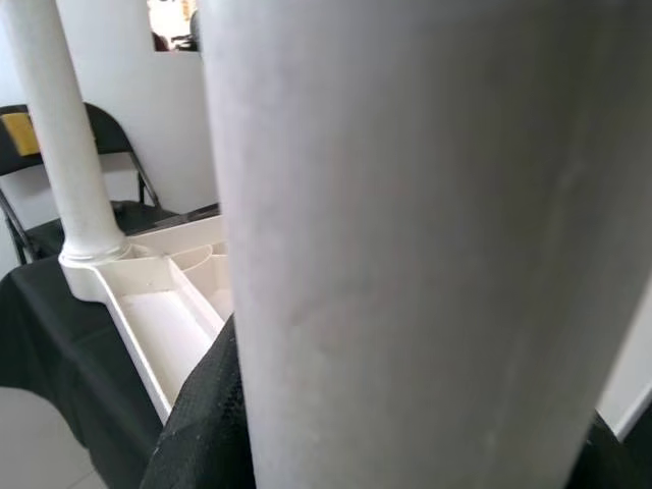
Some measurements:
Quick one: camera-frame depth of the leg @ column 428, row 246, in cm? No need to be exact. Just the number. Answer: 5
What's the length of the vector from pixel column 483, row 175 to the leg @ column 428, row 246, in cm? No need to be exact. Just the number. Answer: 1
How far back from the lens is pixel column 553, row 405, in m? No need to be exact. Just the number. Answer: 0.06
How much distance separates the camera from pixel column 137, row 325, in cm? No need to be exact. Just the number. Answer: 27
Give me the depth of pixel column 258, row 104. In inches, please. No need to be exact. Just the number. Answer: 2
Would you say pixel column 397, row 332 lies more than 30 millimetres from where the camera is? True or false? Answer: true
